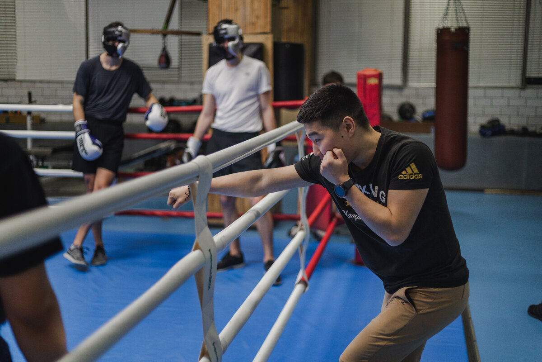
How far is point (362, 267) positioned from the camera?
12.2 feet

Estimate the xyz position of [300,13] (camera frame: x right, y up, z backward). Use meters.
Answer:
(0.48, 2.74, -8.12)

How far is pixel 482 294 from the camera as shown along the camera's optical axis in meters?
3.25

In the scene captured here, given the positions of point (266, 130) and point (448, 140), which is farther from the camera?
point (448, 140)

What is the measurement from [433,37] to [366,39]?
1156 millimetres

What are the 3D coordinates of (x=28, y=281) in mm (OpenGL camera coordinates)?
(-390, -161, -795)

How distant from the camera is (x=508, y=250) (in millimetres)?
4211

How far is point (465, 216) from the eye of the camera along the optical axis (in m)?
5.46

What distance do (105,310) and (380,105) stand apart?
7.46 feet

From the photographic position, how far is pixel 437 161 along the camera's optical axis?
5.67m

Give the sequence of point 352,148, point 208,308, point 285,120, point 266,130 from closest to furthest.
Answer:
point 208,308, point 352,148, point 266,130, point 285,120

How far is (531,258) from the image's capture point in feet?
13.1

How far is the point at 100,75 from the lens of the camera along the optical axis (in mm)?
3789

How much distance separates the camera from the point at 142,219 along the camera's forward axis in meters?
5.20

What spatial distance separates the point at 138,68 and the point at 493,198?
15.8 ft

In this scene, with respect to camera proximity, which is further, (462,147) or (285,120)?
(285,120)

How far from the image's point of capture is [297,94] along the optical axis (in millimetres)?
4758

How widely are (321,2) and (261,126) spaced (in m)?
6.10

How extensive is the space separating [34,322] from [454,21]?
920 centimetres

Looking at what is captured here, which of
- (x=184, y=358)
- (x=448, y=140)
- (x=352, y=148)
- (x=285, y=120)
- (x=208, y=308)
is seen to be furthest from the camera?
(x=285, y=120)

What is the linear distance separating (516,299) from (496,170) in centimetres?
424

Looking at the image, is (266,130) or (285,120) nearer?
(266,130)

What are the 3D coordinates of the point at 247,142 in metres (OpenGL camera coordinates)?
(-0.08, 0.13, -1.63)
